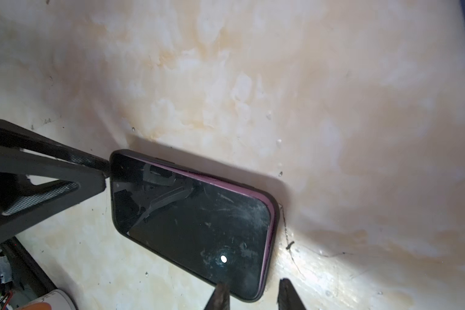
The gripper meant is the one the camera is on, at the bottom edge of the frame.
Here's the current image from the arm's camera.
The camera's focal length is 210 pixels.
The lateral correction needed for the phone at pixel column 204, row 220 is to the left.
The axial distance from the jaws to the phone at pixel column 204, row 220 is 55 mm.
